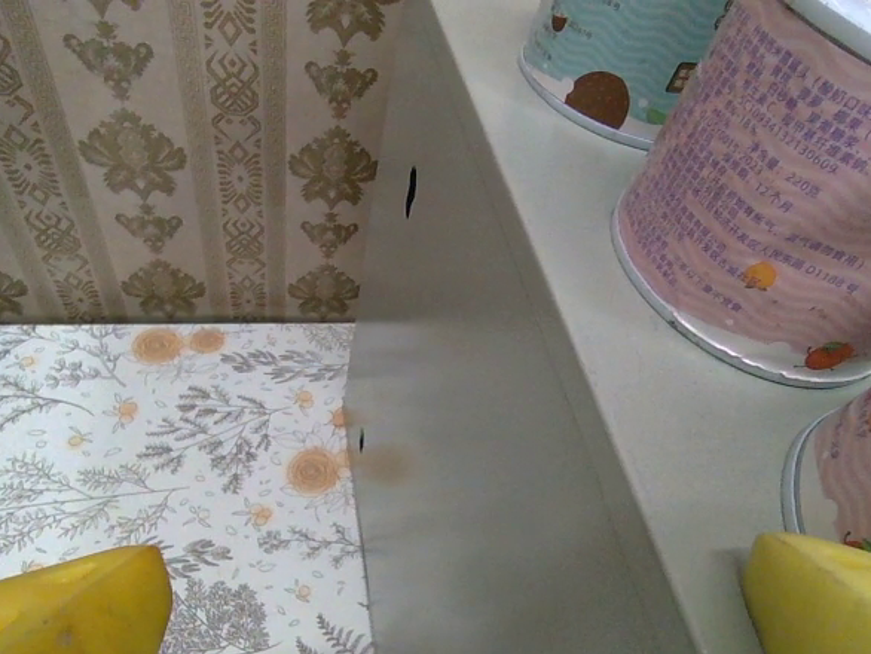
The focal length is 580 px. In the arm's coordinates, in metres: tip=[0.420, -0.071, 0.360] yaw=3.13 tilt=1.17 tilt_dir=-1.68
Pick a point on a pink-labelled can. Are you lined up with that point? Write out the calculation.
Pink-labelled can: pixel (764, 222)
Where the gripper would land if lowered straight down: below the picture
Gap right in the picture ≈ 0.051 m
Gap up in the picture ≈ 0.054 m
Picture right, in the arm's axes = (cos(yaw), sin(yaw)) = (cos(3.13), sin(3.13)) = (-1.000, 0.012)
Picture up, in the arm's axes = (-sin(yaw), cos(yaw)) = (-0.012, -1.000)
Move = gap right × picture right + gap up × picture up = 0.051 × (-1.000, 0.012) + 0.054 × (-0.012, -1.000) = (-0.052, -0.053) m
New position = tip + move = (0.420, -0.071) + (-0.052, -0.053) = (0.368, -0.124) m
Distance to move = √((-0.052)² + (-0.053)²) = 0.074 m
Lined up (within 0.02 m)? 0.074 ≥ 0.02, so no
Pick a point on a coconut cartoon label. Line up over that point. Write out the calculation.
Coconut cartoon label: pixel (616, 60)
Where the gripper would land if lowered straight down: below the picture
Gap right in the picture ≈ 0.040 m
Gap up in the picture ≈ 0.132 m
Picture right, in the arm's axes = (cos(yaw), sin(yaw)) = (cos(3.13), sin(3.13)) = (-1.000, 0.012)
Picture up, in the arm's axes = (-sin(yaw), cos(yaw)) = (-0.012, -1.000)
Move = gap right × picture right + gap up × picture up = 0.040 × (-1.000, 0.012) + 0.132 × (-0.012, -1.000) = (-0.042, -0.132) m
New position = tip + move = (0.420, -0.071) + (-0.042, -0.132) = (0.378, -0.203) m
Distance to move = √((-0.042)² + (-0.132)²) = 0.139 m
Lined up before moving (within 0.02 m)? 0.139 ≥ 0.02, so no
